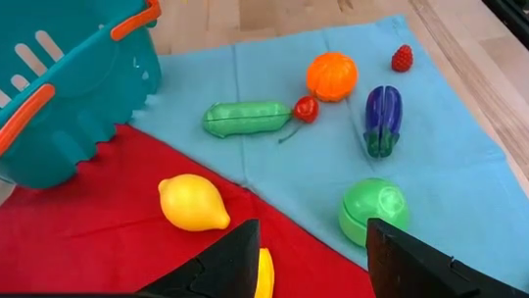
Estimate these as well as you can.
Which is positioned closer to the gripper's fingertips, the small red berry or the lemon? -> The lemon.
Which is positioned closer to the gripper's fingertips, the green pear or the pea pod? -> The green pear.
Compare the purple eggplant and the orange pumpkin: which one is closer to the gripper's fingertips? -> The purple eggplant.
